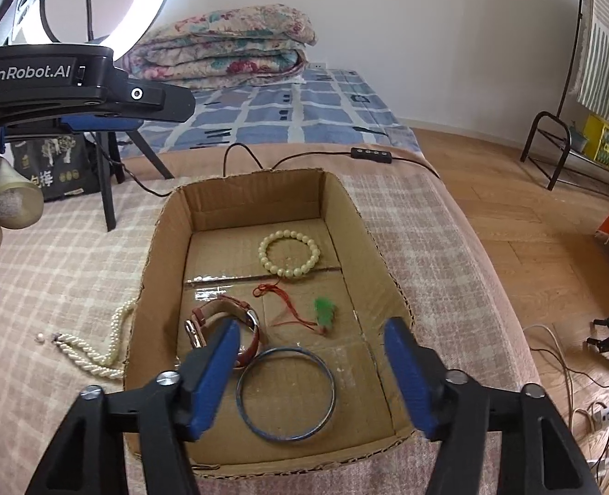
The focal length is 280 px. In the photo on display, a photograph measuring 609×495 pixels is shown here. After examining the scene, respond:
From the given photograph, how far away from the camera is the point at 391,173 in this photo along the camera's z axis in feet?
1.345

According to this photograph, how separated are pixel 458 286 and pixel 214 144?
491 mm

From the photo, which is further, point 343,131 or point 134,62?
point 134,62

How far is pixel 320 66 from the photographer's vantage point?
1.258 meters

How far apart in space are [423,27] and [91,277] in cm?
165.0

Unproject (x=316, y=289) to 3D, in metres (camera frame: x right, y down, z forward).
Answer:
(0.011, 0.037, 0.251)

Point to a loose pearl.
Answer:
[41,337]

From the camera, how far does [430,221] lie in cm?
32.1

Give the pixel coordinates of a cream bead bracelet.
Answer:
[289,254]

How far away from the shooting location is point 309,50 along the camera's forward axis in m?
1.197

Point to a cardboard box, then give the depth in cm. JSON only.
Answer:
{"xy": [366, 237], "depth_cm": 21.8}

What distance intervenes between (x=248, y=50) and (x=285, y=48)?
0.130 metres

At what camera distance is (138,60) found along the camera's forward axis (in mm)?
761

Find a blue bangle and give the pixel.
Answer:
[286, 394]

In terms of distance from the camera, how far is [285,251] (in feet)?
0.921

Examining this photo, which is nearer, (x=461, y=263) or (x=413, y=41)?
(x=461, y=263)

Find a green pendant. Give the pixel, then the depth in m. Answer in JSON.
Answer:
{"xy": [325, 309], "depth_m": 0.232}

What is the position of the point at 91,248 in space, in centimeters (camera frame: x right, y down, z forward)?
(-27.5, 0.1, 29.2)

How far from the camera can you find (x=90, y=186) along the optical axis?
37.8 centimetres

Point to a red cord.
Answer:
(288, 299)

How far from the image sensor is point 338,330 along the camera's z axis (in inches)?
8.66

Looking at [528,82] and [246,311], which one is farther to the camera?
[528,82]

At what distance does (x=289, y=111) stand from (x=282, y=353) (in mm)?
638
